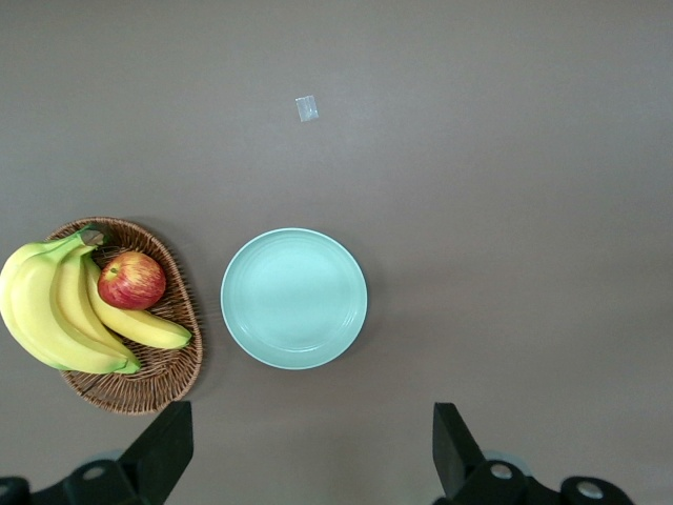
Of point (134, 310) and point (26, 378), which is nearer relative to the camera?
point (134, 310)

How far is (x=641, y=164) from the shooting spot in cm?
54.7

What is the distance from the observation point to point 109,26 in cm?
51.6

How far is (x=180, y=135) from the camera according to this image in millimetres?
539

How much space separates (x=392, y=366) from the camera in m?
0.595

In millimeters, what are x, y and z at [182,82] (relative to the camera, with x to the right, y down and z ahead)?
(-205, -227, 527)

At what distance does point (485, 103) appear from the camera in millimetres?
533

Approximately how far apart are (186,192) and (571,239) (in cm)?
53.4

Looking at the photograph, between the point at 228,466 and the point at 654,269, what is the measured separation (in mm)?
689

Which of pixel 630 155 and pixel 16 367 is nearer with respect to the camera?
pixel 630 155

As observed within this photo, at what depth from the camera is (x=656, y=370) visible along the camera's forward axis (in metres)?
0.595

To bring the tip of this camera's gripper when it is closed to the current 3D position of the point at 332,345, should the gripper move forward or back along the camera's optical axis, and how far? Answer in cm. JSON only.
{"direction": "forward", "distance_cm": 40.6}

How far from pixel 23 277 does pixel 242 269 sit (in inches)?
9.62

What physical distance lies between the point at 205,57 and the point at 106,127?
16.2cm

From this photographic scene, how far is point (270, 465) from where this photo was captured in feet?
2.039

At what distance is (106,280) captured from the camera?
19.61 inches

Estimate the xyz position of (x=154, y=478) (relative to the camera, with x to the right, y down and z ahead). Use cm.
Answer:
(-5.5, 6.5, 11.9)

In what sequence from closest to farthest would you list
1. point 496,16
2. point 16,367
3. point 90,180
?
1. point 496,16
2. point 90,180
3. point 16,367

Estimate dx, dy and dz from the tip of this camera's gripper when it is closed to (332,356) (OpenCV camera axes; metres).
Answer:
(0.001, 0.075, 0.401)

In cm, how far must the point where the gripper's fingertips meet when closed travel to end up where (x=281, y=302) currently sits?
41.6

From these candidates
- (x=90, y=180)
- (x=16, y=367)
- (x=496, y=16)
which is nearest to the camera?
(x=496, y=16)

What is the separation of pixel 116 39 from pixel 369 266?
0.443 metres

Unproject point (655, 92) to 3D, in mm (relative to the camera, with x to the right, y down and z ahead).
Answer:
(414, -216, 530)

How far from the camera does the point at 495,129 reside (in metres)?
0.539

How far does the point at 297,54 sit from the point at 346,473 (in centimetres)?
60.7

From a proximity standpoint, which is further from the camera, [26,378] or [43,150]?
[26,378]

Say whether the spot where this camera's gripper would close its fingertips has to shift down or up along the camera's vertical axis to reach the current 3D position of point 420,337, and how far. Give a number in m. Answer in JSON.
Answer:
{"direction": "down", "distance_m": 0.053}
